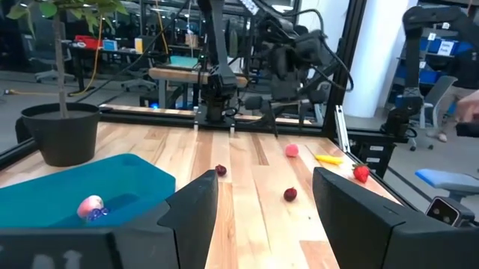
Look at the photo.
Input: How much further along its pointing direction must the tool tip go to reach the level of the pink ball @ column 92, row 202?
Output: 7.1 inches.
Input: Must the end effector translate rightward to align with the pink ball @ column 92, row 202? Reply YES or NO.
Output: NO.
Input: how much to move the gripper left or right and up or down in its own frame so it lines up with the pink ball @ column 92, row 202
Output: Left: 8.4 inches; down: 5.5 inches.
